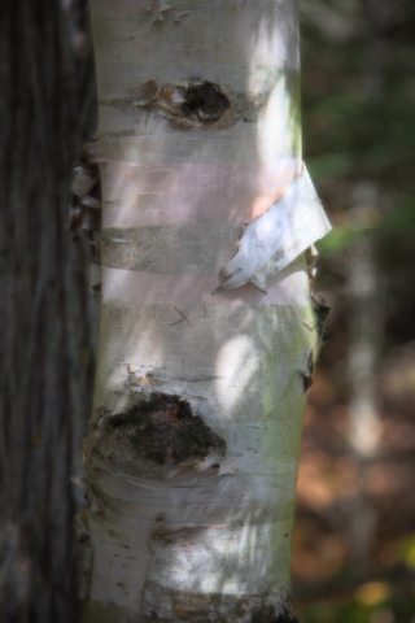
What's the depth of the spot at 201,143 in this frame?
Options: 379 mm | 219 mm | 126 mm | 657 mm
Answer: 379 mm
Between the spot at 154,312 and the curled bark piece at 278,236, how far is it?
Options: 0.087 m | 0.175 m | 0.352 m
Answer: 0.087 m
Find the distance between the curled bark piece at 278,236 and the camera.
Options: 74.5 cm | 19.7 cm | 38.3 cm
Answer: 38.3 cm
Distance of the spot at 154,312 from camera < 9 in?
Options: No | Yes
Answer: No
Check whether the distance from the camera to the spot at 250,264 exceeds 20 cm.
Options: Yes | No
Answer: Yes
